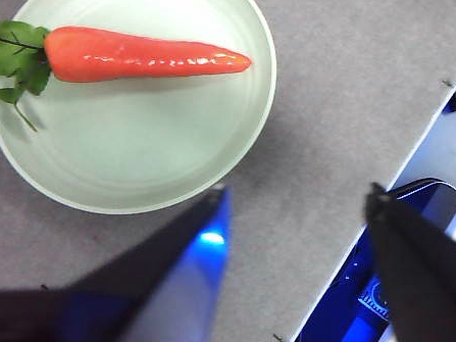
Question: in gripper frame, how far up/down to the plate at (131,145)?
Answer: Down: 7.5 cm

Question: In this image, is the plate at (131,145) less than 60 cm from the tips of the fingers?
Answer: Yes

